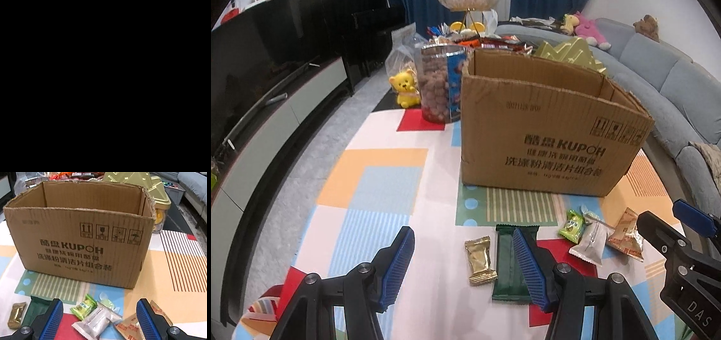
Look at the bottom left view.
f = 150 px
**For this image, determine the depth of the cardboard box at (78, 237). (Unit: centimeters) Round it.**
about 20 centimeters

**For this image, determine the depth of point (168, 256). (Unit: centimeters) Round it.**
about 34 centimeters

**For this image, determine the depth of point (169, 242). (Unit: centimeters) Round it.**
about 38 centimeters

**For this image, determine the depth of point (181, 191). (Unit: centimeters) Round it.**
about 136 centimeters

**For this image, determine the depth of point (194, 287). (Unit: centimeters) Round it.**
about 27 centimeters

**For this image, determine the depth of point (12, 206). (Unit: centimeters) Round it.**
about 21 centimeters

